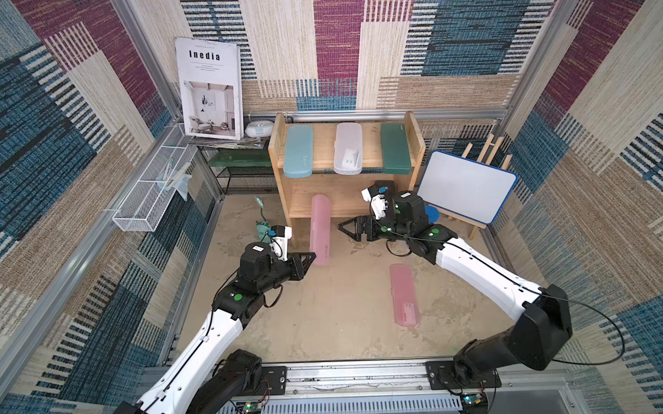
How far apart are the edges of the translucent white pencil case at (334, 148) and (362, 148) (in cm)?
7.6
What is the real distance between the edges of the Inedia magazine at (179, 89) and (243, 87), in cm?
18.4
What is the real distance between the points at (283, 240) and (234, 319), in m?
0.231
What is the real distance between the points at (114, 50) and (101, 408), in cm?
90.0
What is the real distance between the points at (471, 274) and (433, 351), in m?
0.426
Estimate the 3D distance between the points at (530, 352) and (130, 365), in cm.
95.6
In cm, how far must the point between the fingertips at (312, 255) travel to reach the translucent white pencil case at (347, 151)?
30.8
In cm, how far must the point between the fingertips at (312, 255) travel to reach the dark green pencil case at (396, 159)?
35.3
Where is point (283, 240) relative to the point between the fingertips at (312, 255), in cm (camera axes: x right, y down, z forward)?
-7.0, -5.0, -7.0
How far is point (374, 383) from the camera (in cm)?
74.7
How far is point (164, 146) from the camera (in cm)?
82.8
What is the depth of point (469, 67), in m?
0.852
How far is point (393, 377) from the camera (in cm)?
76.4
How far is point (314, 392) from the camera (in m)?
0.736
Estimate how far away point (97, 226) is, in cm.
61.3
